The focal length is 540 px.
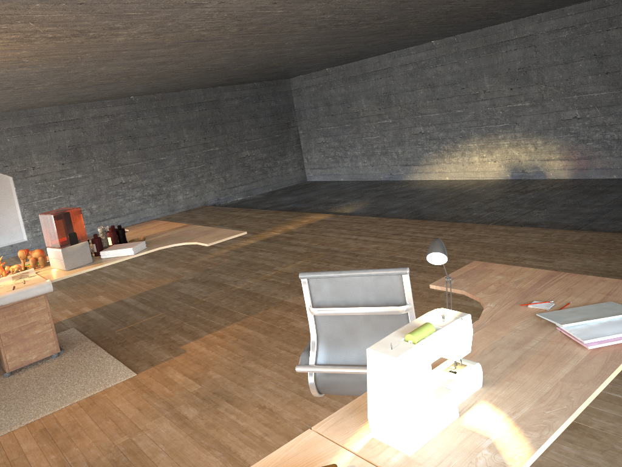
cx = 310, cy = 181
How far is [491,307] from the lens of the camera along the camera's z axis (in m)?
2.17

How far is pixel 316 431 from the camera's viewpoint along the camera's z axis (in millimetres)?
1541

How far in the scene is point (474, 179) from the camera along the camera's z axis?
978 cm

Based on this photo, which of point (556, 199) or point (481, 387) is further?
point (556, 199)

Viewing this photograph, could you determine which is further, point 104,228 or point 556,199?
point 556,199

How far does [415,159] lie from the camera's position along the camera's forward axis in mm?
10749

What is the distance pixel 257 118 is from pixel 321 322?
1082 centimetres

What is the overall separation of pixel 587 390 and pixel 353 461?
70cm

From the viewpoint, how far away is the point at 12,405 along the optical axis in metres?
3.67

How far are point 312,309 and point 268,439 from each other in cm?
110

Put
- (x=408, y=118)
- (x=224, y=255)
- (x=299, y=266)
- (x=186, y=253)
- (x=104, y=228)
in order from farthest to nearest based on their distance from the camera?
(x=408, y=118) > (x=186, y=253) > (x=224, y=255) > (x=299, y=266) > (x=104, y=228)

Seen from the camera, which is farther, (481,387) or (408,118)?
(408,118)

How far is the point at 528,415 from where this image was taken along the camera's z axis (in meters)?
1.45

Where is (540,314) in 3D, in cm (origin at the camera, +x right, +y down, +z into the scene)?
(86, 50, 201)

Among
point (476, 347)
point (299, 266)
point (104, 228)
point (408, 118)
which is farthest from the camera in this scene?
point (408, 118)

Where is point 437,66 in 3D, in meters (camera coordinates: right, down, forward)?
(2.34, -2.12, 9.89)

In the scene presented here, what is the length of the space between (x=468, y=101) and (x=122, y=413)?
26.0 feet

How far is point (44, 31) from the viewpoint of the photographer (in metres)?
3.86

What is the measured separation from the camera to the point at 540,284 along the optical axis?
2.32m

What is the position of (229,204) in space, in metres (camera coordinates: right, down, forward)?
(-1.81, 0.51, 11.86)

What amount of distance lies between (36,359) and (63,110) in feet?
22.3

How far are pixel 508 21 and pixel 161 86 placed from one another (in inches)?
234

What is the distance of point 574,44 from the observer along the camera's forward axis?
7.96 meters
